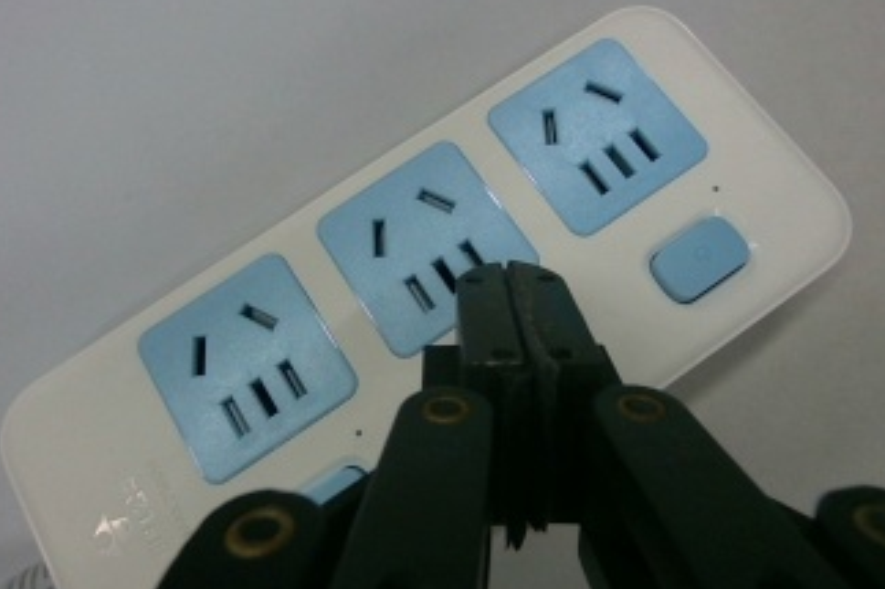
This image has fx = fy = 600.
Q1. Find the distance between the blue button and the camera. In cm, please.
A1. 11.4 centimeters

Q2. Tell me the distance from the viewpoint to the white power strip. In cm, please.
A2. 12.0 centimeters

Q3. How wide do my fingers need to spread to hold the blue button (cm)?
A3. 1.2 centimeters

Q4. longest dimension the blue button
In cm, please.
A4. 1.8 centimeters

